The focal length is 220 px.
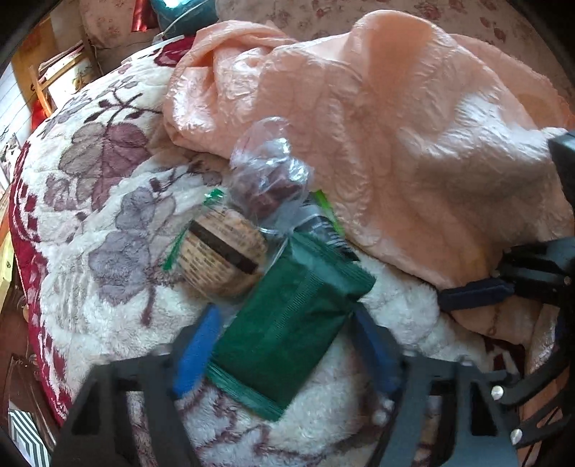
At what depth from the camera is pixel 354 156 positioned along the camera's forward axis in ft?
0.457

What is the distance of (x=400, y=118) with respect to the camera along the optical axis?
0.391 ft

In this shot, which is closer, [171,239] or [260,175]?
[260,175]

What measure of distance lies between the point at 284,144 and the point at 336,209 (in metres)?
0.058

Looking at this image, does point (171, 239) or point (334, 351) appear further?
point (171, 239)

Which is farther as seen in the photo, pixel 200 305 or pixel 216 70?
pixel 216 70

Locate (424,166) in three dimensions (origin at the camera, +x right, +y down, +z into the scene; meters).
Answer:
(0.094, -0.054, 0.119)

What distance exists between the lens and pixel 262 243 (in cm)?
11.8

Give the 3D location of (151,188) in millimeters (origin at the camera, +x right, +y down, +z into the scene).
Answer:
(-134, -59, 187)

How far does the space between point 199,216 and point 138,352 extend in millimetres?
100

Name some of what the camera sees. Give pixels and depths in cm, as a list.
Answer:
- green packet (287, 323): 10.3 cm

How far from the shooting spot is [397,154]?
0.132 meters

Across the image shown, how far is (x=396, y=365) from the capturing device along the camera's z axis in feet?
0.226

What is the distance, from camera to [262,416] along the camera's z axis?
9.0cm

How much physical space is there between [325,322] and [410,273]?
0.257 feet

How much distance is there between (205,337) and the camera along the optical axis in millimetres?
89

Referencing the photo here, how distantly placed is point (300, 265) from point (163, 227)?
0.407 feet

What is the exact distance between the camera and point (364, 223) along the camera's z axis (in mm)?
151
